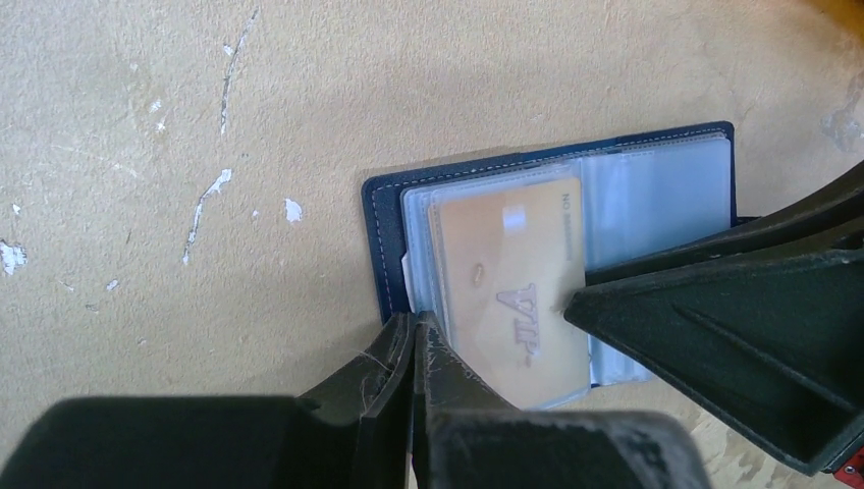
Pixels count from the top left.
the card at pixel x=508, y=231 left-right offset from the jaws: right by 3 cm
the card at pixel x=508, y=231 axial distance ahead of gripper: 3 cm
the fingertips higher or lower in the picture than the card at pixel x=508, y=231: lower
